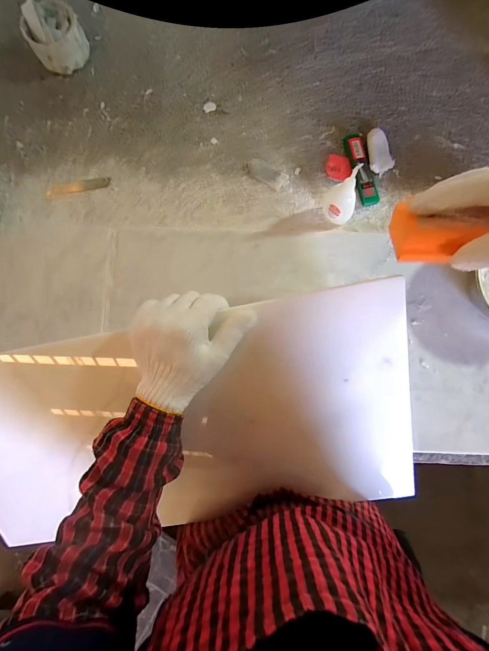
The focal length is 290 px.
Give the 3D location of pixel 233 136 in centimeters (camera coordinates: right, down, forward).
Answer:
(-1.7, -30.3, 45.0)

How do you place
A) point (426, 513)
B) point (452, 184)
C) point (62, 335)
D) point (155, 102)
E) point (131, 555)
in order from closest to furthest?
point (452, 184) < point (131, 555) < point (62, 335) < point (155, 102) < point (426, 513)

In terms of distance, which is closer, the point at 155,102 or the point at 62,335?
the point at 62,335

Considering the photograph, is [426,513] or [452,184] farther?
[426,513]

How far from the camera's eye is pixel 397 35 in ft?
1.532

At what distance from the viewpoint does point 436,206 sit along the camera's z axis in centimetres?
24.0

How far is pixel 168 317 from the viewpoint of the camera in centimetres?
28.8

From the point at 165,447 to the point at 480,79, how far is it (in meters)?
0.718

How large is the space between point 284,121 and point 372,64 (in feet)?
0.598

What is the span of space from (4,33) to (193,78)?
33.8cm

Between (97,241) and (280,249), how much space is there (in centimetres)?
27.1

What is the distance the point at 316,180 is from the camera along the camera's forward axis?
1.426 feet

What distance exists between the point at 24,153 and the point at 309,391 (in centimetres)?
56.2

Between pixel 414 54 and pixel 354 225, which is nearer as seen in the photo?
pixel 354 225

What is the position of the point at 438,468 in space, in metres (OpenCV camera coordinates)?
(0.952, 0.701, 1.390)

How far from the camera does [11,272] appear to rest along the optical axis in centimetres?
43.1

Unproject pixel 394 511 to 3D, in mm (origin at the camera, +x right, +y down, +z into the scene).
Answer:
(755, 934, 1434)

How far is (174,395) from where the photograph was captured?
0.957 ft

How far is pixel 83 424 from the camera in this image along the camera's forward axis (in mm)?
368

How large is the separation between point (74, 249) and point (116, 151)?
17.3 centimetres

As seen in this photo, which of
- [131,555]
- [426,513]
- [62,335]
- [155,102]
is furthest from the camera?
[426,513]

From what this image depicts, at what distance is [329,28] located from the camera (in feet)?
1.542

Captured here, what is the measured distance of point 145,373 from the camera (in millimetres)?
309
